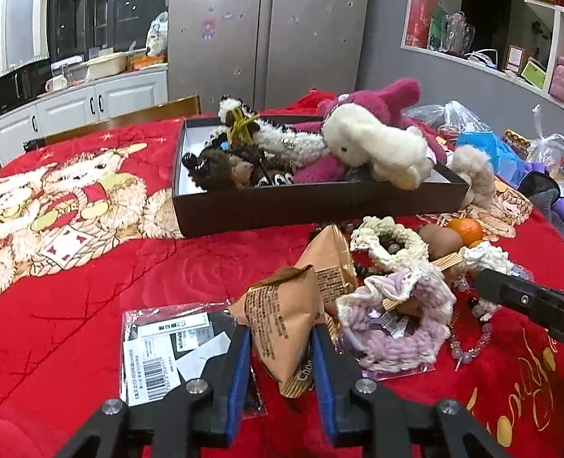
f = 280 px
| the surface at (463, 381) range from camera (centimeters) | 13.2 |
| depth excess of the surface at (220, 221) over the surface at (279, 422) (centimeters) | 10.8 |
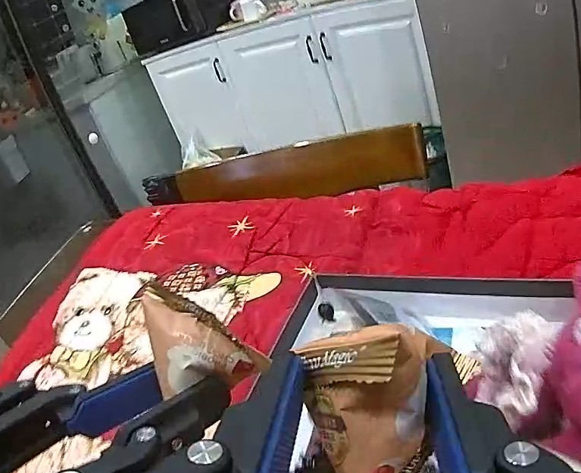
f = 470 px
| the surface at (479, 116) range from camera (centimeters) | 114.5 |
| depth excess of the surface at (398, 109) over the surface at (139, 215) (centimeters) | 103.9 |
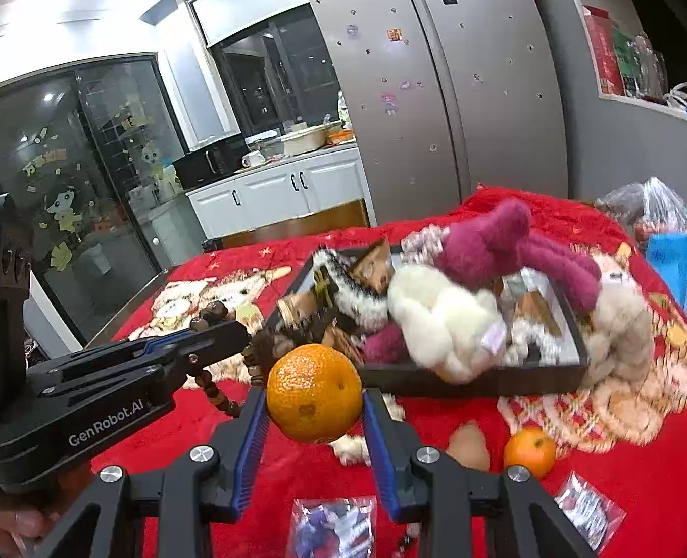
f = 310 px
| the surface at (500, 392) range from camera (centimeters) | 21.9 |
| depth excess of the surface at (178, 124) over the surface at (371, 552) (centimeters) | 188.2 |
